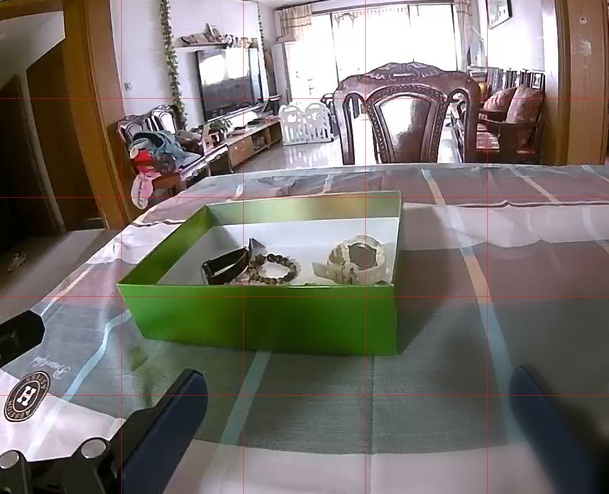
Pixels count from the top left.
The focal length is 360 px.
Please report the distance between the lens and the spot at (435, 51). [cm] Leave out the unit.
499.7
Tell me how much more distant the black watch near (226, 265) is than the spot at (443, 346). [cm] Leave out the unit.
17.2
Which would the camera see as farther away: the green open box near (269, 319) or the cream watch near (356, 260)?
cream watch
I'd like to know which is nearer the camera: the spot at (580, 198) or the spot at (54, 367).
spot at (54, 367)
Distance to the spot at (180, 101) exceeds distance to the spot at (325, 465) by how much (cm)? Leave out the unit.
359.7
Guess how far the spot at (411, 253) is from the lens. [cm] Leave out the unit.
43.4
